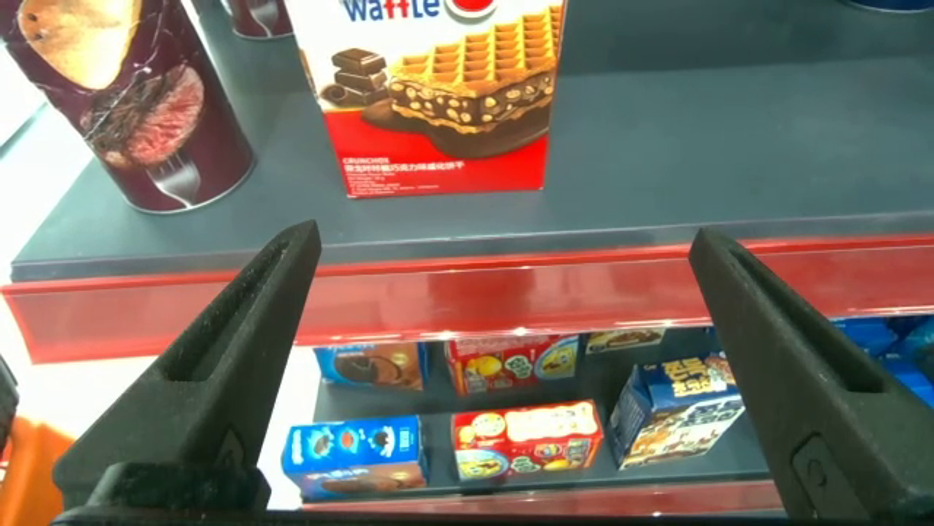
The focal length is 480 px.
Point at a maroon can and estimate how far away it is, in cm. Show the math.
Position in the image: (108, 53)
Opposite edges: (68, 119), (204, 51)
Apparent size = √((204 − 68)² + (119 − 51)²) = 152 px
Real size ≈ 6.2 cm
Distance = focal length × real size / apparent size = 480 × 6.2 / 152 = 19.6 cm
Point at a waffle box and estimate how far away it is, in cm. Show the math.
Position in the image: (432, 70)
Opposite edges: (317, 98), (552, 98)
Apparent size = 552 − 317 = 235 px
Real size ≈ 9.7 cm
Distance = focal length × real size / apparent size = 480 × 9.7 / 235 = 19.8 cm
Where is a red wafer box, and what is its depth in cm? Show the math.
Position in the image: (514, 440)
Opposite edges: (454, 447), (602, 432)
Apparent size = √((602 − 454)² + (447 − 432)²) = 149 px
Real size ≈ 14.5 cm
Distance = focal length × real size / apparent size = 480 × 14.5 / 149 = 46.7 cm
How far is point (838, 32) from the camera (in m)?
0.316
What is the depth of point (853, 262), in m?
0.210
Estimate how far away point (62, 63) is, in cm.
17.7
